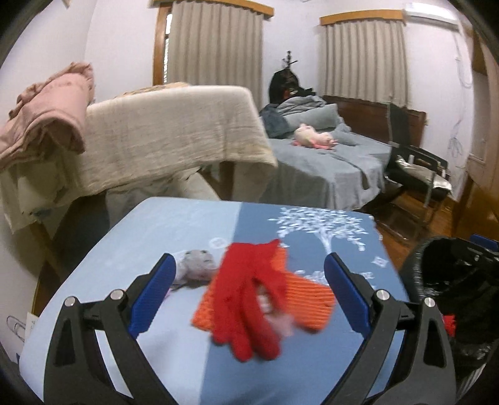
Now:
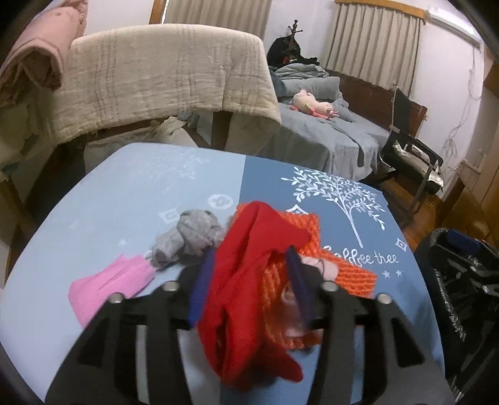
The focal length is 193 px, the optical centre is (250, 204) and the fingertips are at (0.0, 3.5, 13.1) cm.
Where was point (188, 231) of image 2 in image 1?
[190, 264]
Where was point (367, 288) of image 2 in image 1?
[328, 300]
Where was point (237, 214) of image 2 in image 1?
[225, 251]
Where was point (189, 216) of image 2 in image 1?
[190, 254]
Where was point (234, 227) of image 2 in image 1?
[224, 261]
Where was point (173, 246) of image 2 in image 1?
[180, 273]
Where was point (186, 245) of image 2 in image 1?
[188, 272]
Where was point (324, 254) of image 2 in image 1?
[290, 276]
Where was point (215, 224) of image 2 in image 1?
[208, 259]
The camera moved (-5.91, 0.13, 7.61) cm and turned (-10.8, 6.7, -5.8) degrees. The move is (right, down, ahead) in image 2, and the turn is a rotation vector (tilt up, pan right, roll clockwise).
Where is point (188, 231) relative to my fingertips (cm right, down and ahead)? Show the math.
Same point in image 1: (190, 264)
Lens distortion: too large to triangulate
Depth by eye: about 14.9 cm
Right of the camera: about -5.0 cm
Down from the camera: about 2.2 cm
Offset = (right, down, depth) - fingertips = (-5.0, 2.2, 14.9) - (0.0, 3.5, 13.1) = (-5.0, -1.3, 1.8) cm
Between the fingers? no
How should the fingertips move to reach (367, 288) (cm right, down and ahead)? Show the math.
Same point in image 1: (328, 300)
Lens distortion: too large to triangulate
Depth by eye: about 15.7 cm
Right of the camera: about 12.0 cm
Down from the camera: about 8.7 cm
Offset = (right, down, depth) - fingertips = (12.0, 8.7, 15.7) - (0.0, 3.5, 13.1) = (12.0, 5.2, 2.6) cm
Between the fingers? no
